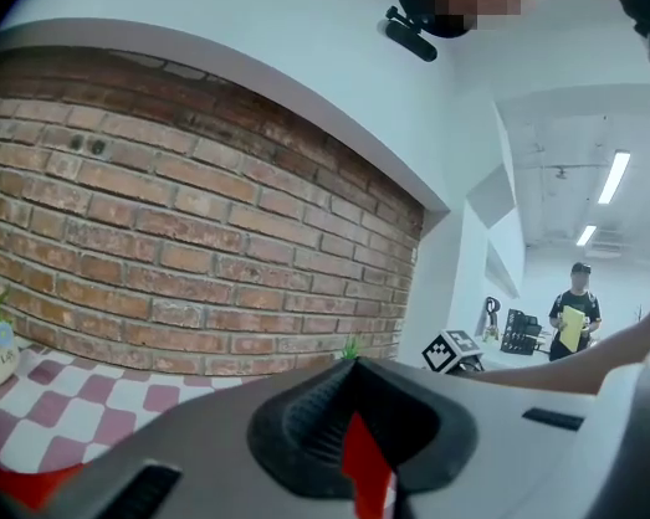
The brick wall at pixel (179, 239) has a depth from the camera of 35.1 cm.
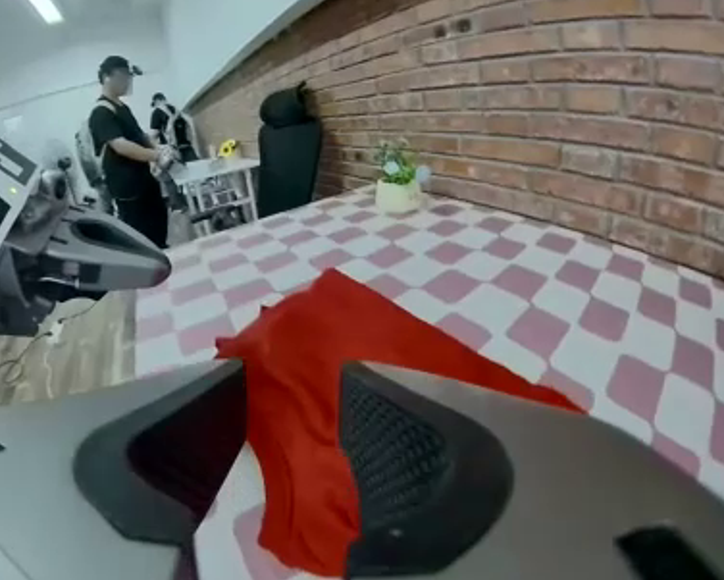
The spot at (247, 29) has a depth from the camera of 93.3 cm.
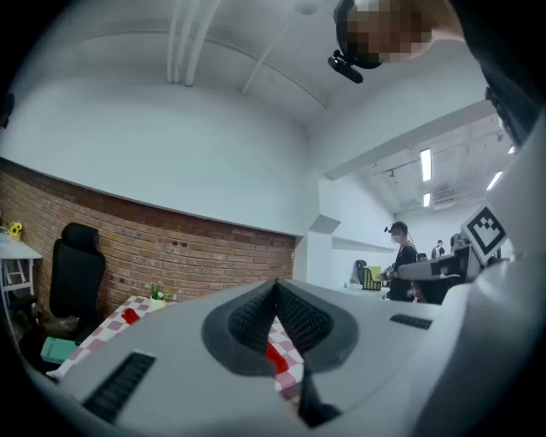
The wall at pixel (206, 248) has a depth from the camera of 93.4 cm.
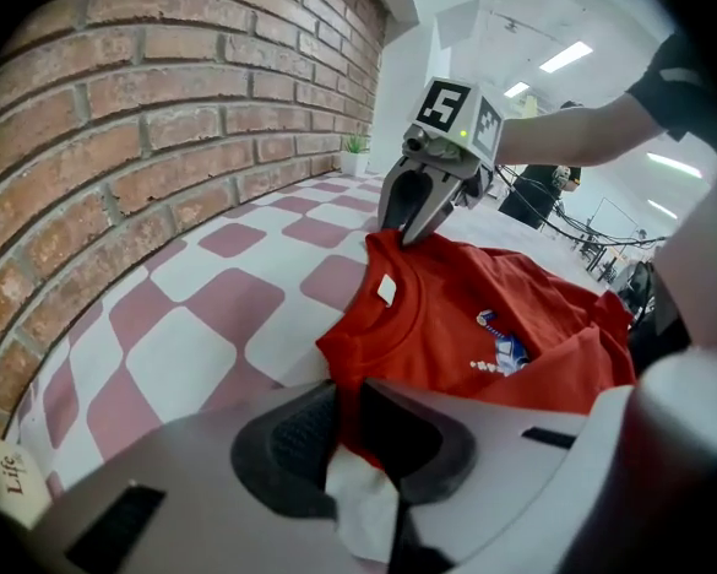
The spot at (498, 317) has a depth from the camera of 16.2 cm.
